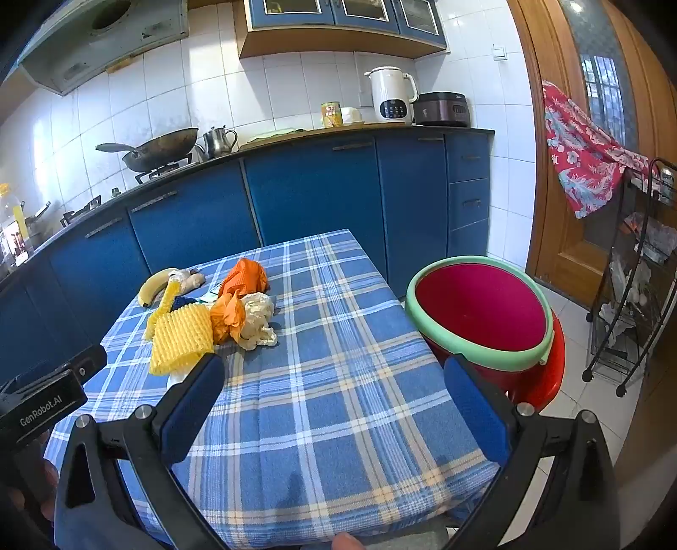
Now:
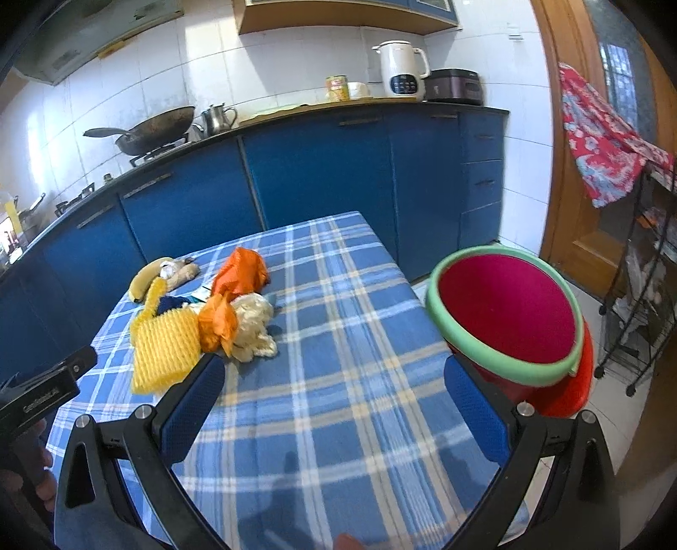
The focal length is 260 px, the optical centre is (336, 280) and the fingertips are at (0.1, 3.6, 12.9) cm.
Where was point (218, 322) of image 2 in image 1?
[229, 314]
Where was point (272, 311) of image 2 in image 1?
[273, 309]
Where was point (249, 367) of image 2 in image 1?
[253, 354]
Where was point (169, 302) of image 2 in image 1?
[182, 301]
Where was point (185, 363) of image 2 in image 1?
[201, 344]
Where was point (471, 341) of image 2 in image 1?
[444, 333]
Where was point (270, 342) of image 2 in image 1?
[271, 333]
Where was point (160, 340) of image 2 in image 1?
[179, 328]
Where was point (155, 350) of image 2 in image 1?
[173, 336]
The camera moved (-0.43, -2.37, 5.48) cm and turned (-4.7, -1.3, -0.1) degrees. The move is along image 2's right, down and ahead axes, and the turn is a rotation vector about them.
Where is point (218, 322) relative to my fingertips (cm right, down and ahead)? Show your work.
Same point in image 1: (229, 314)
Lens distortion: small
Corrected for the turn = (229, 314) rotated by (4.7, 1.3, 0.1) degrees = (237, 292)
Shift in y = 292 - 322 = -30 px
Pixels from centre = 292 - 280 = 12 px
Depth = (focal length × move down - pixels from centre × move ahead) / shift = (260 × (-2.37) - 12 × 5.48) / (-30) = (-616.2 - 65.76) / (-30) = -681.96 / (-30) = 22.7 cm
Right of the camera ≈ -11.2 cm
Down from the camera ≈ 4.0 cm
Offset = (right, down, depth) - fingertips = (-11.2, 4.0, 22.7) - (0.1, 3.6, 12.9) = (-11.3, 0.4, 9.8) cm
Is that point where the fingertips would close? no
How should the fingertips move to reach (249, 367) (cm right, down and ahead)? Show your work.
Same point in image 1: (253, 354)
Lens distortion: small
Corrected for the turn = (253, 354) rotated by (4.7, 1.3, 0.1) degrees = (261, 331)
Shift in y = 331 - 367 = -36 px
Pixels from centre = 331 - 280 = 51 px
Depth = (focal length × move down - pixels from centre × move ahead) / shift = (260 × (-2.37) - 51 × 5.48) / (-36) = (-616.2 - 279.48) / (-36) = -895.68 / (-36) = 24.9 cm
Right of the camera ≈ -9.0 cm
Down from the camera ≈ 9.0 cm
Offset = (right, down, depth) - fingertips = (-9.0, 9.0, 24.9) - (0.1, 3.6, 12.9) = (-9.1, 5.4, 12.0) cm
Is that point where the fingertips would close? no
